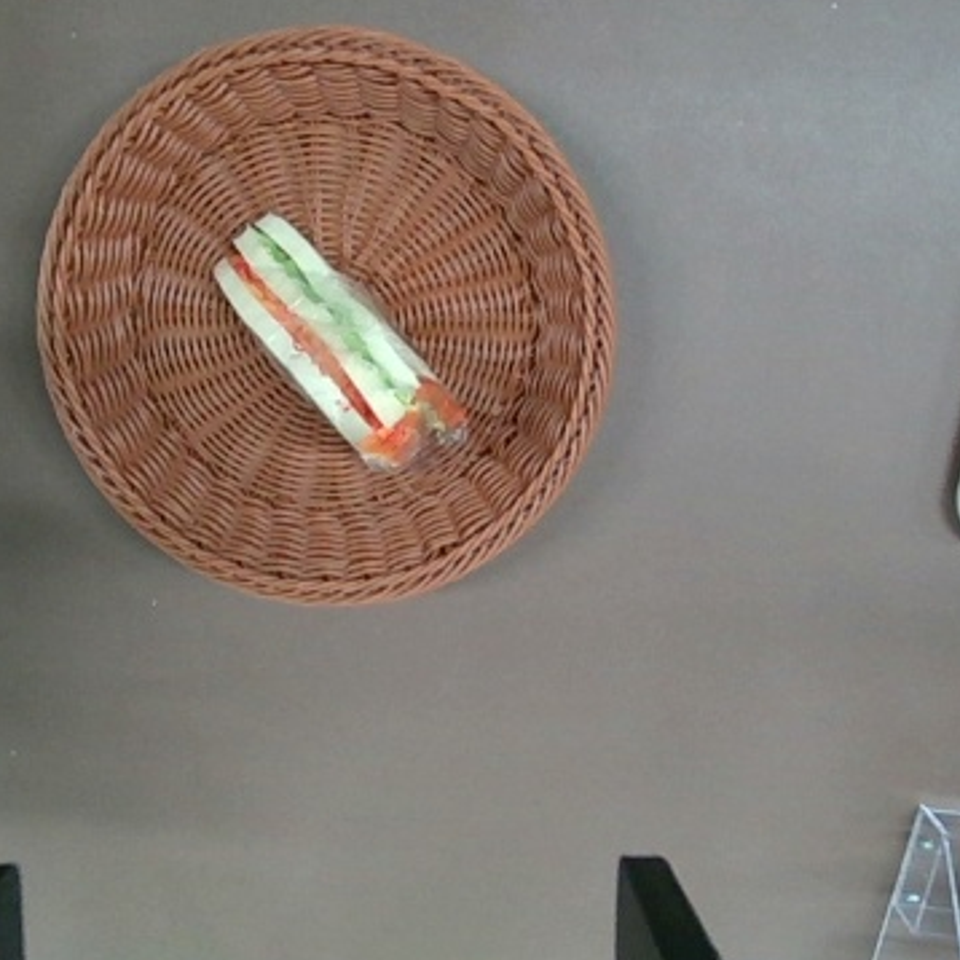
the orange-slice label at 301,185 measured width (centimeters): can't see any orange-slice label
round reddish-brown basket (x, y): 138,266
